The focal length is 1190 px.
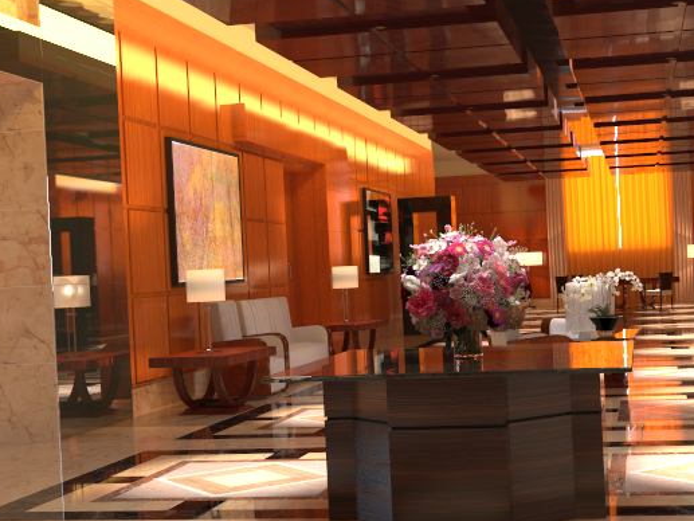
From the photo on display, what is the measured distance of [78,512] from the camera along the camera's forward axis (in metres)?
6.30

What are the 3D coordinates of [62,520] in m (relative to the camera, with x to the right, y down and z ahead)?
(-1.44, 1.32, 6.11)

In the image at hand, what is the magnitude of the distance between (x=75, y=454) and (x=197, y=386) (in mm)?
3884

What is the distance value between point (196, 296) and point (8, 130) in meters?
2.13

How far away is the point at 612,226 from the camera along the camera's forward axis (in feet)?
105

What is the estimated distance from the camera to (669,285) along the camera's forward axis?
1032 inches

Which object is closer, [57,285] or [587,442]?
[587,442]

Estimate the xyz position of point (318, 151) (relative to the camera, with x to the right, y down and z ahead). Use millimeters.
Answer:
(-383, -1517, 16614)

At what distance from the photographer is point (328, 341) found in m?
14.2

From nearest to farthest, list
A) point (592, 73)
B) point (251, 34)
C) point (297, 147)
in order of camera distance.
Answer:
point (592, 73) → point (251, 34) → point (297, 147)

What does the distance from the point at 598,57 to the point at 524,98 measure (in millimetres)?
2336

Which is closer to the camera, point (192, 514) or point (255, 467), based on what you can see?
point (192, 514)

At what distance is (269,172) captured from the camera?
14.9 m

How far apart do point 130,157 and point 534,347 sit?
568cm

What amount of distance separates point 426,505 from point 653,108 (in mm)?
12244

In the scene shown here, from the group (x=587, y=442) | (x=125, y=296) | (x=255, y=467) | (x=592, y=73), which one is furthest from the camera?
(x=592, y=73)

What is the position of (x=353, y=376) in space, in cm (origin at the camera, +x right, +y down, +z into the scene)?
(3, 50, 511)

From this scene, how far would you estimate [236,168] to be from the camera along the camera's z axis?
13.5 metres

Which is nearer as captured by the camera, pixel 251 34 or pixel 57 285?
pixel 57 285

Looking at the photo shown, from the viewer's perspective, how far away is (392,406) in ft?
17.1

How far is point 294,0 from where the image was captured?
9.18 meters

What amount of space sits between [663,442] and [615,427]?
80cm

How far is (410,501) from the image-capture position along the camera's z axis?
5.20 metres
